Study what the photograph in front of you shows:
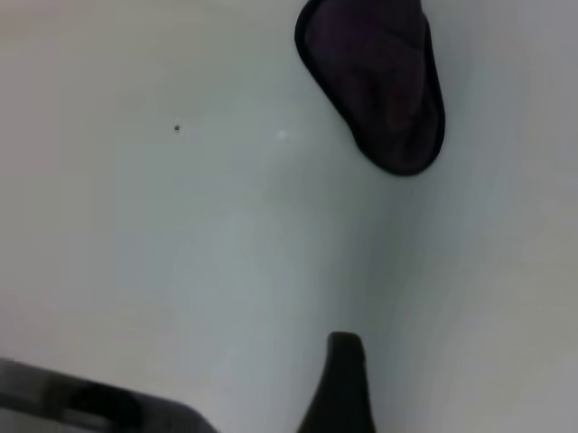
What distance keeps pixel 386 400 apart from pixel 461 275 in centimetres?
13.2

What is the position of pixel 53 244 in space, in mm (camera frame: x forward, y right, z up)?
(477, -198, -20)

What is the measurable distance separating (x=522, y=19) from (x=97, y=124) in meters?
0.37

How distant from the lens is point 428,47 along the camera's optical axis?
0.46 metres

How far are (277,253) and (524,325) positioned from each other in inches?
9.06

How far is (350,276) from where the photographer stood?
48.7cm

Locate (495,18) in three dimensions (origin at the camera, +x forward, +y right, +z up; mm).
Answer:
(464, 177, 170)

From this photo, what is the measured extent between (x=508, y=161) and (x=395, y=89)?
0.12 metres

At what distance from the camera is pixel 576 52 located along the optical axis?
0.47 meters

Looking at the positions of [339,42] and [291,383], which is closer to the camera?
[339,42]

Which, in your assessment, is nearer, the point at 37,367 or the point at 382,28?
the point at 382,28

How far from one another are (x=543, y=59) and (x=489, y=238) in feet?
0.52

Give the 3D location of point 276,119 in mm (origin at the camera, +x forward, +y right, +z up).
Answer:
(469, -6, 87)

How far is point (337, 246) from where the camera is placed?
1.585 ft

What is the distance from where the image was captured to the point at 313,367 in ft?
1.63

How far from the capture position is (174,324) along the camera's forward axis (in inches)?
19.22

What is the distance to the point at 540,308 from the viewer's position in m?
0.49

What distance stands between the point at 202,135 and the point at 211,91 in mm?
38

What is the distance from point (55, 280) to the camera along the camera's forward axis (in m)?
0.48

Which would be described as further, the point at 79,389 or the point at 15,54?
the point at 79,389

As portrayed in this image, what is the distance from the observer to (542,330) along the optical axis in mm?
497
